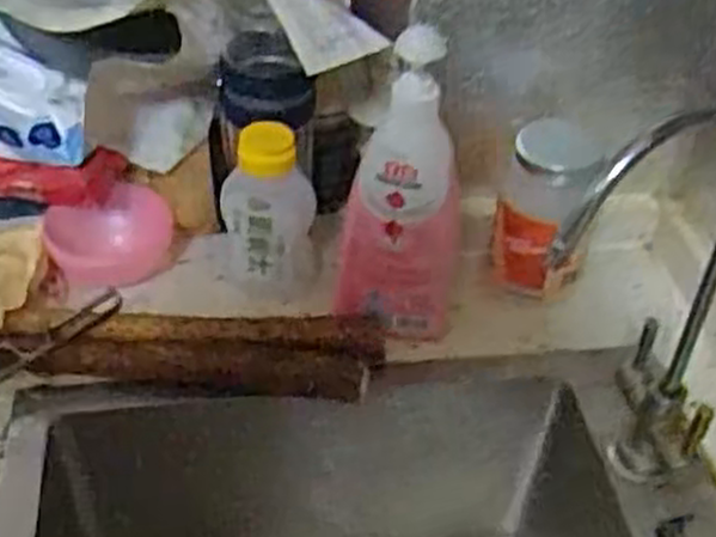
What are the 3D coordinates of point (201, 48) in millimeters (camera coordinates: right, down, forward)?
(-110, -155, 677)

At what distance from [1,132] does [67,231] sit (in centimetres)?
10.7

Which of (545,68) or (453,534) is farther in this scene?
(453,534)

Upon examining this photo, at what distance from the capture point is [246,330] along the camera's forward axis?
0.668m

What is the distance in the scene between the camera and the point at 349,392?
0.640 m

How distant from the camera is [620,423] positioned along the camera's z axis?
24.38 inches

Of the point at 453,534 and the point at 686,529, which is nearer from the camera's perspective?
the point at 686,529

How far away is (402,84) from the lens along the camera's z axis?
592 millimetres

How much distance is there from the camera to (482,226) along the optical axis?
2.493 ft

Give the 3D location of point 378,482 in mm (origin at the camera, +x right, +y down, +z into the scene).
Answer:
(15, 163, 727)

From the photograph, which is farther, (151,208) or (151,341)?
(151,208)

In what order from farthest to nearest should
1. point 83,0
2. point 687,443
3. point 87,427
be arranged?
point 83,0 > point 87,427 > point 687,443

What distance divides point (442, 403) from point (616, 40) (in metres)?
0.287

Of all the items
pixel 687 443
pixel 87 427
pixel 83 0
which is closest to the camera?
pixel 687 443

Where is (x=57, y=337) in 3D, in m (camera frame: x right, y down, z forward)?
(-0.201, 0.047, 0.640)

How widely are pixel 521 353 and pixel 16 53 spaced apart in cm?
43.6

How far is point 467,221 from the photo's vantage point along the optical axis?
2.496 ft

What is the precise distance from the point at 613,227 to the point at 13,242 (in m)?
0.464

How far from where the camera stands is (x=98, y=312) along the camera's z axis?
66.3cm

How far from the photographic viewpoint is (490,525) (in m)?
0.766

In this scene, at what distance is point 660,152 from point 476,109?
0.491 feet

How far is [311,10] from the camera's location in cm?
64.6

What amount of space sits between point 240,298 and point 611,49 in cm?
32.4
